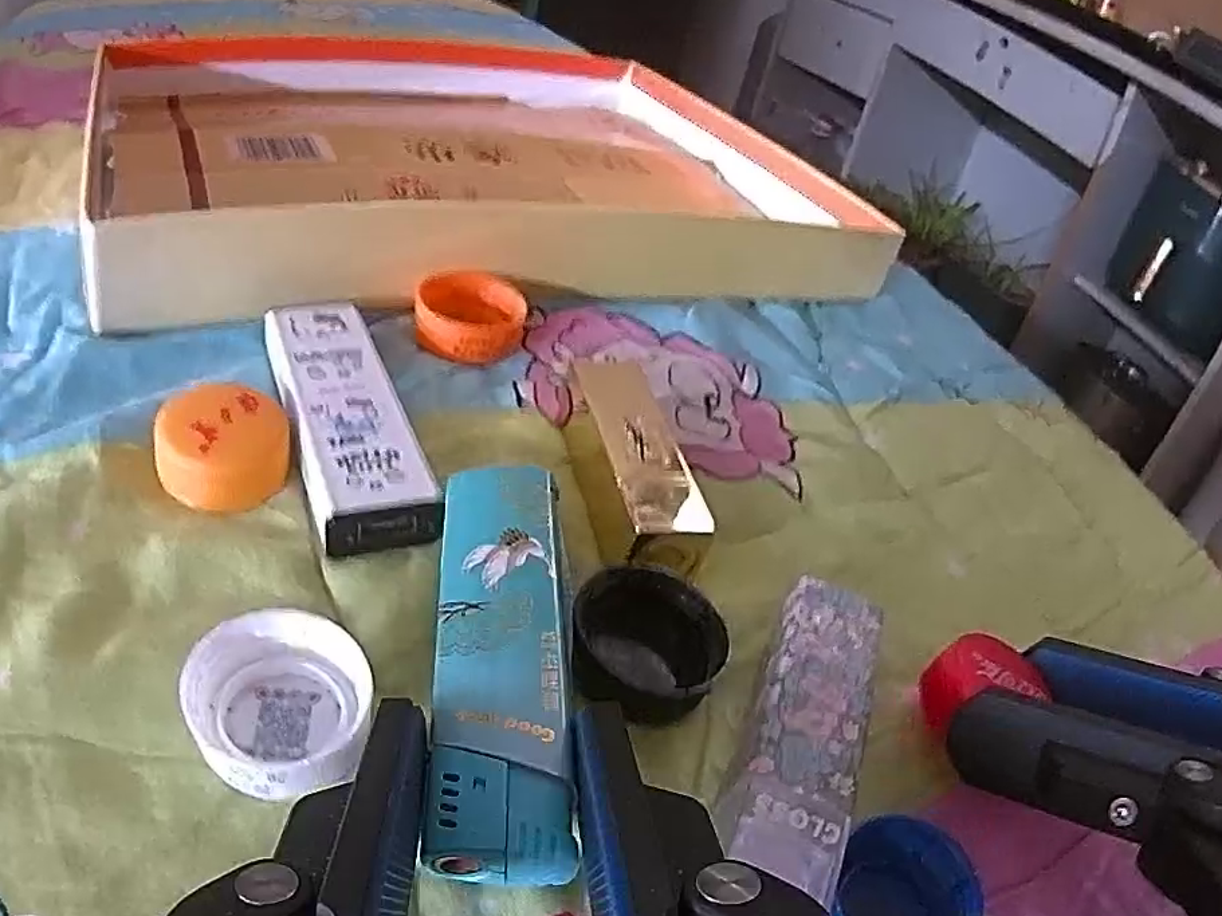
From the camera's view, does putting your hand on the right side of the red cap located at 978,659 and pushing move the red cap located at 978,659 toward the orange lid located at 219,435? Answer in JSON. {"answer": "yes"}
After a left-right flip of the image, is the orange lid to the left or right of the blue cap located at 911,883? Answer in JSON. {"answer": "right"}
